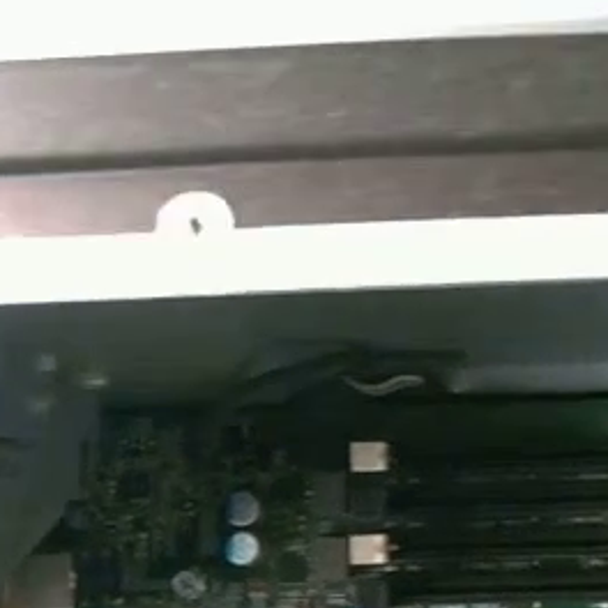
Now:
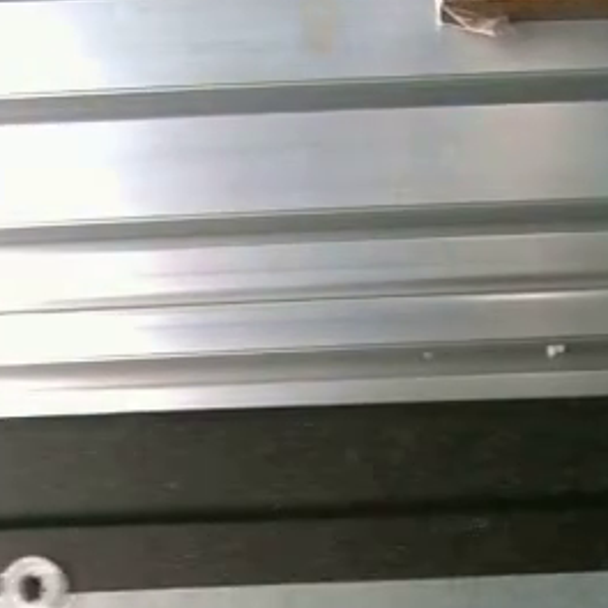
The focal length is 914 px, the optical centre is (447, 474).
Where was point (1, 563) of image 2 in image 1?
[170, 198]
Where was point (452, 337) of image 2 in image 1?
hidden
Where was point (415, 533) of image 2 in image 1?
[582, 166]
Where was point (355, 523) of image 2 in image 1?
[521, 157]
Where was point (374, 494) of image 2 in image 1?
[541, 123]
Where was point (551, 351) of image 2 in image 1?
out of view
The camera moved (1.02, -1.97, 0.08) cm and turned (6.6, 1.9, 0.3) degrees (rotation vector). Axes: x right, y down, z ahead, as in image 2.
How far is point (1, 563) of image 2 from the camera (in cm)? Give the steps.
In image 1: (170, 198)
Lens distortion: small
Without the rotation = (170, 198) rotated by (-6.6, -1.9, -0.3) degrees = (144, 309)
Parallax in y = 309 - 563 = -254 px
Pixels from centre = 309 - 474 = -165 px
Depth = (focal length × move down - pixels from centre × move ahead) / parallax = (914 × (-1.97) - (-165) × 0.08) / (-254) = (-1800.58 - (-13.2)) / (-254) = -1787.38 / (-254) = 7.0 cm
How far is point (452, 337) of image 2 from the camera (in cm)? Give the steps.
In image 1: hidden, so can't triangulate
Depth ≈ 25.3 cm
